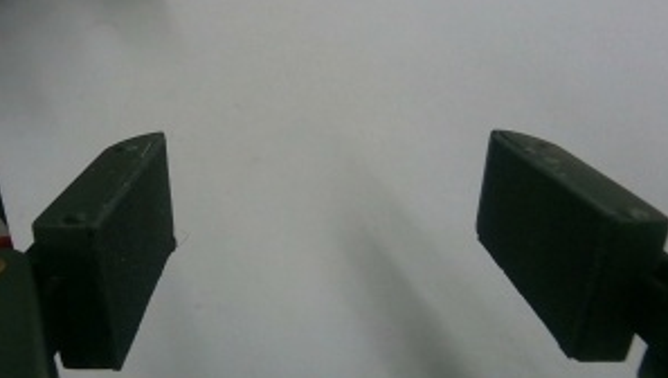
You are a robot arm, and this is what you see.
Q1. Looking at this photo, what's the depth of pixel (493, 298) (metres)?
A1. Roughly 0.153 m from the viewpoint.

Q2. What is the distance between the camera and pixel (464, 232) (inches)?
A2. I'd estimate 6.5 in.

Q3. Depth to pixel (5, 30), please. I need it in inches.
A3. I'd say 11.2 in.

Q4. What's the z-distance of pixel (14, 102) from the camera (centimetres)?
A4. 24.5 cm or so.

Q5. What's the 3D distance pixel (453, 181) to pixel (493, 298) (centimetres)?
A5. Around 4.3 cm.

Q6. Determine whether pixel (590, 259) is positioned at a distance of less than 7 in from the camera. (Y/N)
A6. Y.

